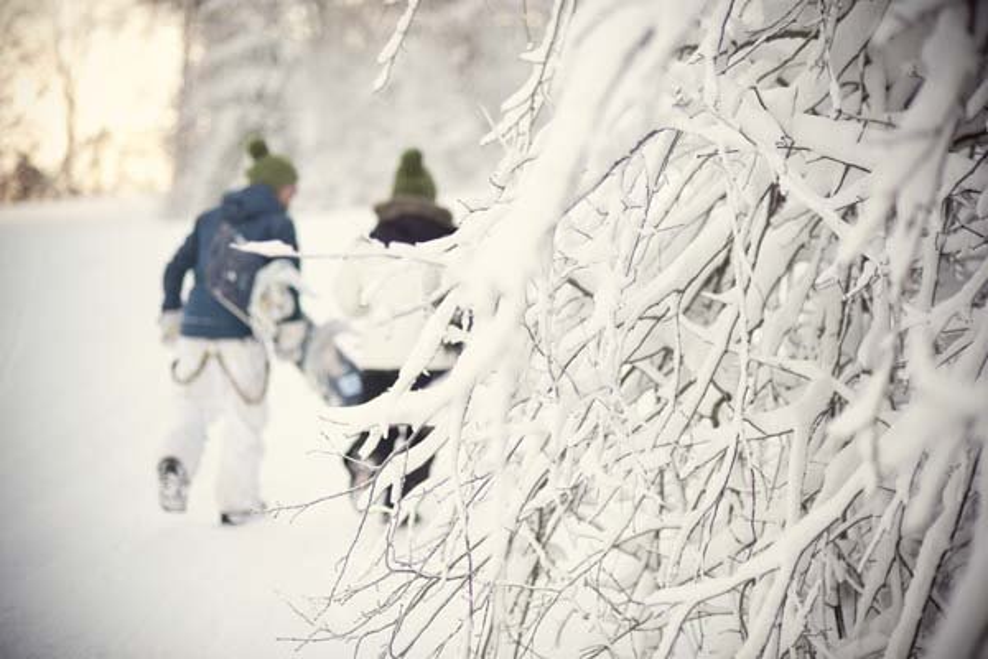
From the camera, how far is the person in dark jacket at <224, 338>? No need to be exact. Tell me briefly. Maybe 4.7 metres.
How far back from the lens is pixel <913, 160>? No need to be exact. Answer in a sentence. That's 1.9 metres.
How far does the white snow pants lie from the point of view of this shot? No need to be exact. Answer in a sentence. The white snow pants sit about 4.8 metres away.
Pixel <587, 30> or pixel <257, 361>, farther from camera? Answer in a sentence. Pixel <257, 361> is further.
Pixel <419, 185> is how far from the camera? No need to be exact. Answer in a sentence. It's about 4.8 metres away.
